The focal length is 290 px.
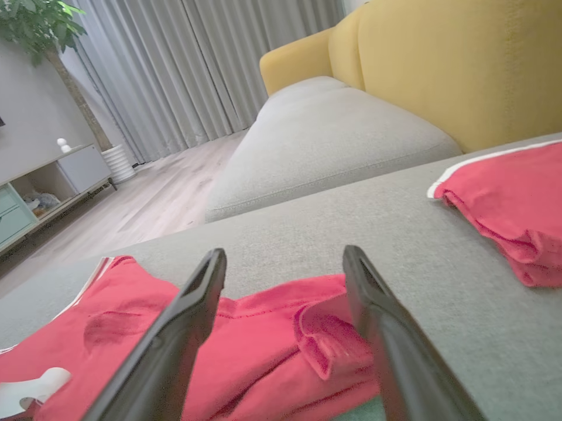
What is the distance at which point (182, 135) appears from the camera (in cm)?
377.9

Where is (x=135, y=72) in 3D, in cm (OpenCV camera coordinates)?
(-169.5, -160.3, 346.3)

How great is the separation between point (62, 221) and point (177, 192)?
4.176 ft

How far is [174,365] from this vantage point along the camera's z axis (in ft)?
0.215

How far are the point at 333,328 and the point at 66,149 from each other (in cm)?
329.4

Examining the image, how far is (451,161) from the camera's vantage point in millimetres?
388

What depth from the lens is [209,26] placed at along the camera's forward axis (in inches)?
128.49

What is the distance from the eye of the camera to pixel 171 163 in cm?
325.4

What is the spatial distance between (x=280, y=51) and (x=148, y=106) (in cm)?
190.4

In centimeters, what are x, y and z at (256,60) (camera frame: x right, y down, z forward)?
(-28.1, -168.8, 339.3)

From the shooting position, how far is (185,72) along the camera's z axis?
3462 mm

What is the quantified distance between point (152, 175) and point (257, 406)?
3.186 m

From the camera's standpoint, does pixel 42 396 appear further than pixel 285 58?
No

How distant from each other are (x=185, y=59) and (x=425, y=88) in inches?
132.54

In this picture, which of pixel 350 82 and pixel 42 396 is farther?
pixel 350 82

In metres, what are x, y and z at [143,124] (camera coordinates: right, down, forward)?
(-1.735, -1.074, 3.714)

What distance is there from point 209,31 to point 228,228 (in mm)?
3573

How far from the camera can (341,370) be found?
0.450 feet

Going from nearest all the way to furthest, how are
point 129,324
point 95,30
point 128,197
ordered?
point 129,324 → point 128,197 → point 95,30

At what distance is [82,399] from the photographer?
16.1 cm

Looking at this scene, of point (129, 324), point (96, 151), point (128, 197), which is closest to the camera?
point (129, 324)

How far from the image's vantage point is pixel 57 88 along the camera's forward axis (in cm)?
295.9

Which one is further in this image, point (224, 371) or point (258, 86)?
point (258, 86)
